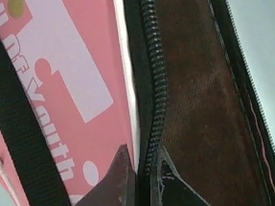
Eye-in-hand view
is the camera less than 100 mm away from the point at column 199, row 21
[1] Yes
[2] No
2

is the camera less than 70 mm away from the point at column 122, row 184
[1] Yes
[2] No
2

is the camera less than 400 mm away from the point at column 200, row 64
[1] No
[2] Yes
2

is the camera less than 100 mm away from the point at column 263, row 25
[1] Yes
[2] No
2

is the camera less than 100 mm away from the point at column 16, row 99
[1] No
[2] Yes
1

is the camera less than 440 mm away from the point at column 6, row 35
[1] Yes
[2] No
1

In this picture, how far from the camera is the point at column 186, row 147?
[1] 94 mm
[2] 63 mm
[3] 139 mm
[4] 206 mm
4

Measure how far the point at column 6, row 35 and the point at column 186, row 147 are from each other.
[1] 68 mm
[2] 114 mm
2

